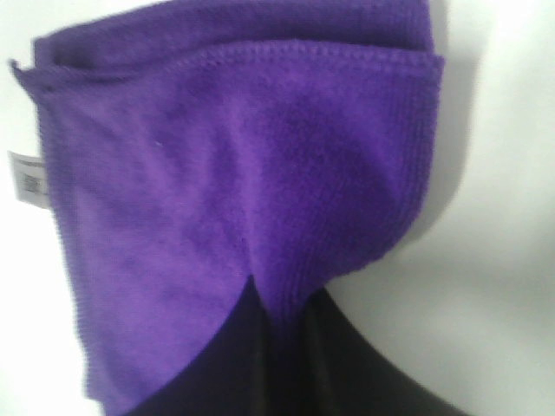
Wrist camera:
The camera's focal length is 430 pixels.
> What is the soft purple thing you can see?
It looks like a folded piece of cloth, such as a towel.
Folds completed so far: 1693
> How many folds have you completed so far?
I have completed 1693 folds so far.
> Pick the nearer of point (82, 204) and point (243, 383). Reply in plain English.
Should be point (243, 383).
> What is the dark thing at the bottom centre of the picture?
Probably your gripper's fingers.
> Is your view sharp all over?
No, the picture is rather soft, and parts of it are blurry.
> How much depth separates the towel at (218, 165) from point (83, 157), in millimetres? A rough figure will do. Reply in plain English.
Looks like 38 mm.
